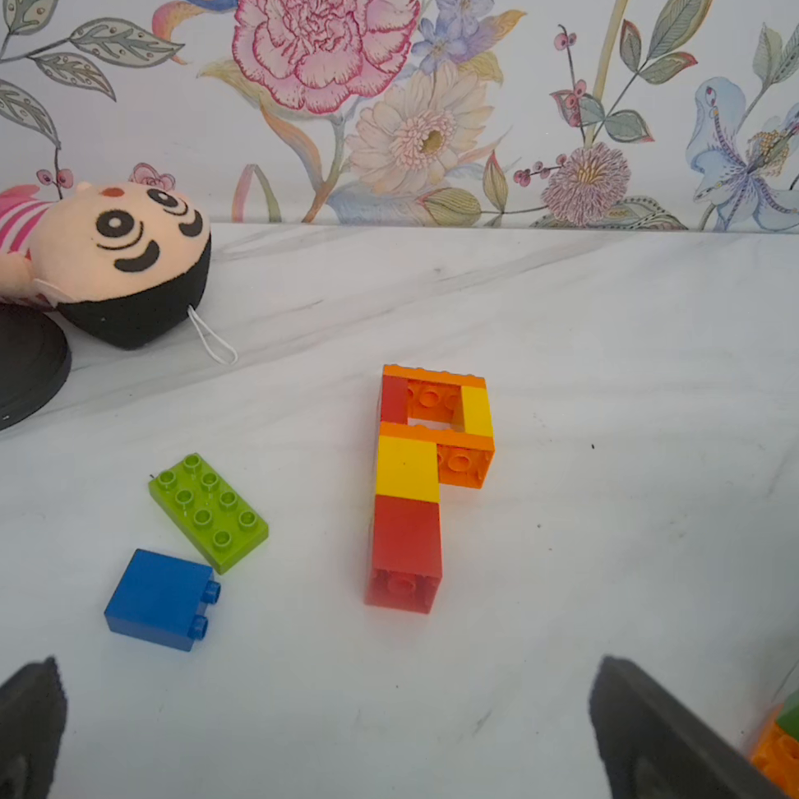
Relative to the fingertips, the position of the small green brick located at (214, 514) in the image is higher.
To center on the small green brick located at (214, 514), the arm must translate left.
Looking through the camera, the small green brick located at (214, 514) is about 28.1 cm away.
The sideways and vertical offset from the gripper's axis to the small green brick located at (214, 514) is 5.9 cm left and 9.6 cm down.
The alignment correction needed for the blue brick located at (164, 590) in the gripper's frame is 7.4 cm left and 10.2 cm down.
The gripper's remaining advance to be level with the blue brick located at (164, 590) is 11.9 cm.
